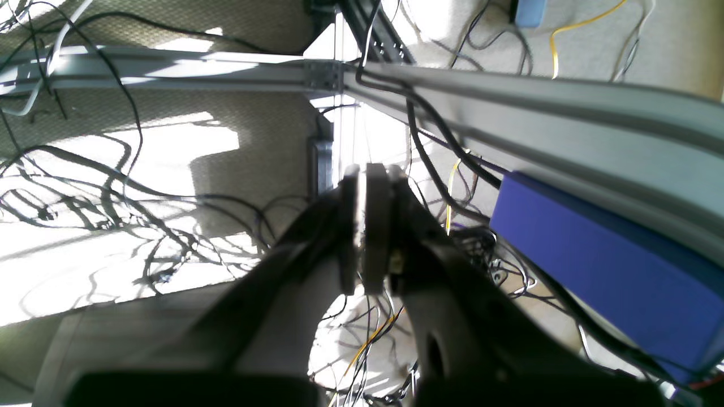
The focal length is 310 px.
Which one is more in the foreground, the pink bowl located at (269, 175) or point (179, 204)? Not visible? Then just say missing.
missing
